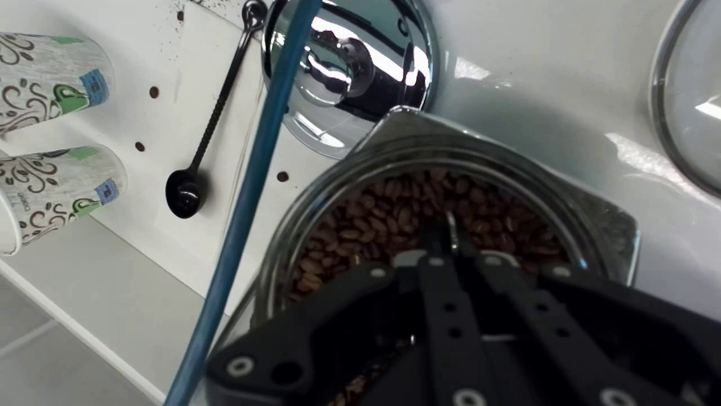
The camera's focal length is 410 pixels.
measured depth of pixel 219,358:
89mm.
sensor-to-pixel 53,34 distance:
404mm.
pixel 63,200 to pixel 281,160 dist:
214mm.
